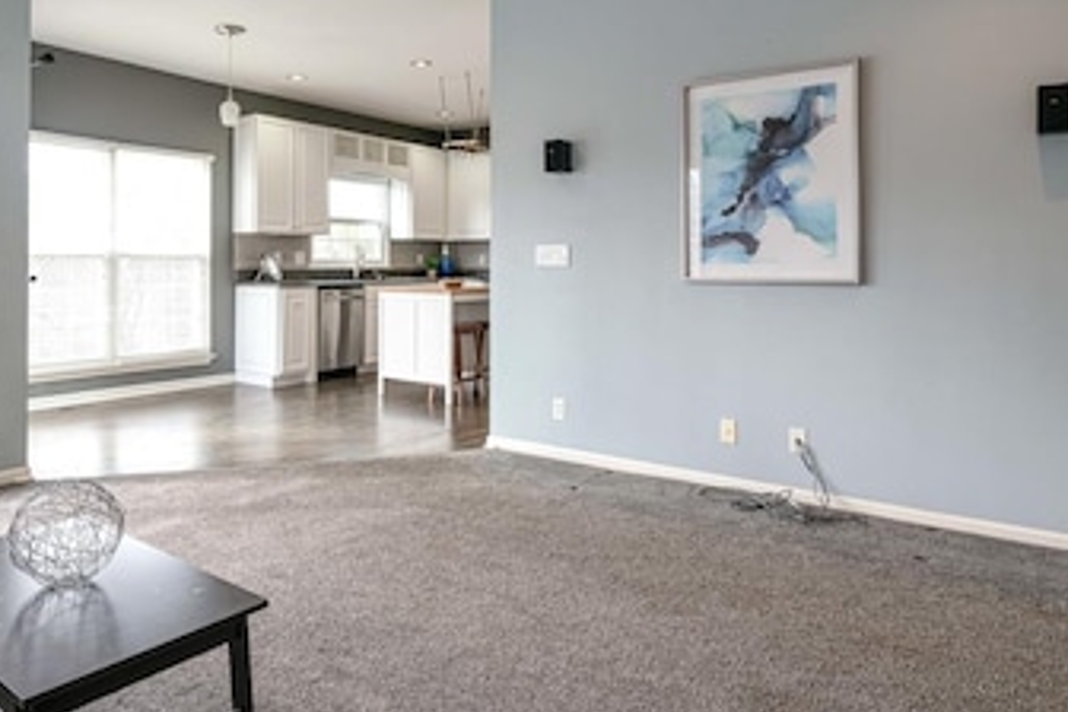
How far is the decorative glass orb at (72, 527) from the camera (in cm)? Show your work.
Endpoints: (4, 534), (125, 534)
Physical size ≈ 26.5 cm
Size in pixels = 125 - 4 = 121 px
Focal length ≈ 760 px
Depth = focal length × physical size / size in pixels = 760 × 26.5 / 121 = 166.4 cm
